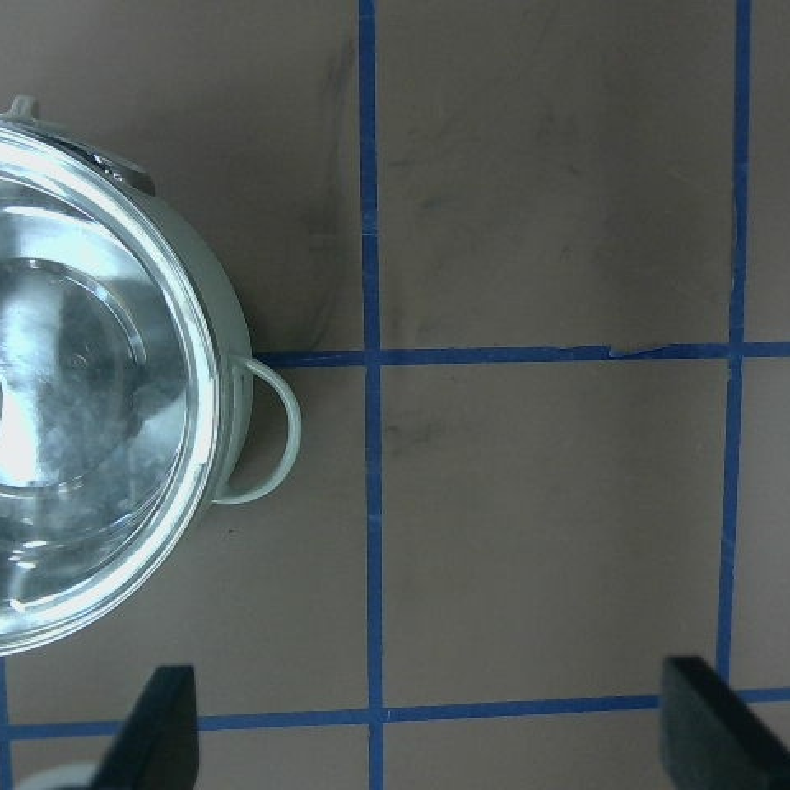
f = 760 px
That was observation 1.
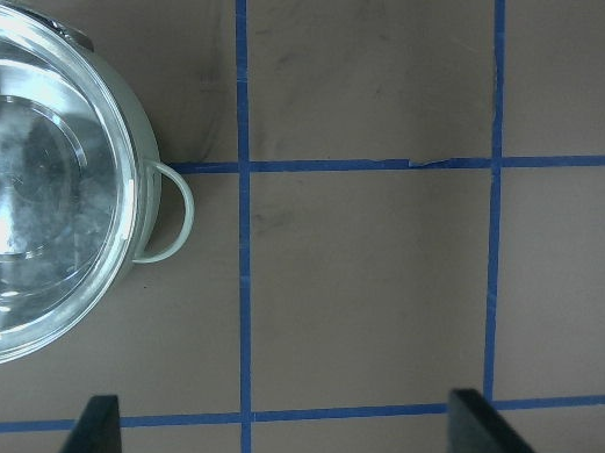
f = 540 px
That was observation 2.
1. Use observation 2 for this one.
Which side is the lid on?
Left
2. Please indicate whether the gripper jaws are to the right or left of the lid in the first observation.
Right
